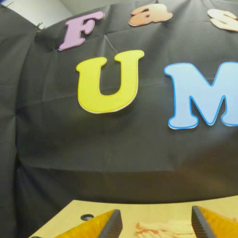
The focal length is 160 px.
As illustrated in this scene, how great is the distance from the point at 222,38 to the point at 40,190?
140.6cm

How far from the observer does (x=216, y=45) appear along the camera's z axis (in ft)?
1.934

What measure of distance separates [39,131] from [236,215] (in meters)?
1.045

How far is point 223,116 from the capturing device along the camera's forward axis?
1.768 feet

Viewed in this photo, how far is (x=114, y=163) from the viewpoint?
0.664 metres

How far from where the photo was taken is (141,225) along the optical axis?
0.413 metres

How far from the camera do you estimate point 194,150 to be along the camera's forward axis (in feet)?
1.866

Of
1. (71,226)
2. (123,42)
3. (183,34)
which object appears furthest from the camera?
(123,42)

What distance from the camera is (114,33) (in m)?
0.789

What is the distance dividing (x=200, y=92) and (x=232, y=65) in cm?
23.7

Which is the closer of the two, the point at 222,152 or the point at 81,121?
the point at 222,152

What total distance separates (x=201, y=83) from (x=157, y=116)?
251 millimetres

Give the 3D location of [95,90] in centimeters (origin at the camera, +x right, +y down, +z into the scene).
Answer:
(-11.6, -15.8, 74.8)

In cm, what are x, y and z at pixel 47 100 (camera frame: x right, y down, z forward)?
(-41.3, -13.0, 82.8)

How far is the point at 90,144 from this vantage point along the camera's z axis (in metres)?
0.708

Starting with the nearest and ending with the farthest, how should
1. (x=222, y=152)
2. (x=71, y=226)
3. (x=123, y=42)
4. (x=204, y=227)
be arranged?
(x=204, y=227) < (x=71, y=226) < (x=222, y=152) < (x=123, y=42)

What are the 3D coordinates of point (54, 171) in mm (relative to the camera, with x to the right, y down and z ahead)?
(-363, 301, 754)

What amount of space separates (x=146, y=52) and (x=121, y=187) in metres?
0.736

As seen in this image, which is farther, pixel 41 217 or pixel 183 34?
pixel 41 217

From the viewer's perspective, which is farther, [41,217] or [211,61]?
[41,217]

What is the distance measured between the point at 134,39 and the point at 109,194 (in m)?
0.897

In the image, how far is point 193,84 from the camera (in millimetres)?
595

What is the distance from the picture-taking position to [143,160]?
2.070 ft
